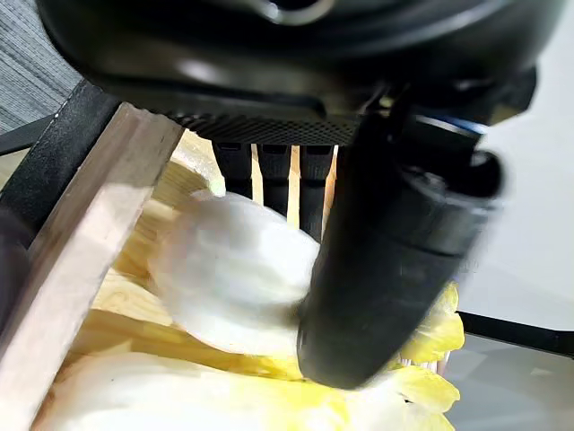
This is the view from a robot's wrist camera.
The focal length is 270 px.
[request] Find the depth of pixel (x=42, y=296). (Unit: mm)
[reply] Pixel (x=42, y=296) sits about 78 mm away.
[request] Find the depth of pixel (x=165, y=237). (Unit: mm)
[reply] Pixel (x=165, y=237) sits about 100 mm away.
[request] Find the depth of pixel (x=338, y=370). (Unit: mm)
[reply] Pixel (x=338, y=370) sits about 78 mm away.
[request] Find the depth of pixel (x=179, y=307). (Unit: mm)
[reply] Pixel (x=179, y=307) sits about 94 mm away.
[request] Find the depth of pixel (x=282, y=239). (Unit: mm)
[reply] Pixel (x=282, y=239) sits about 101 mm away.
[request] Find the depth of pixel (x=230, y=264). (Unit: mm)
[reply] Pixel (x=230, y=264) sits about 93 mm away.
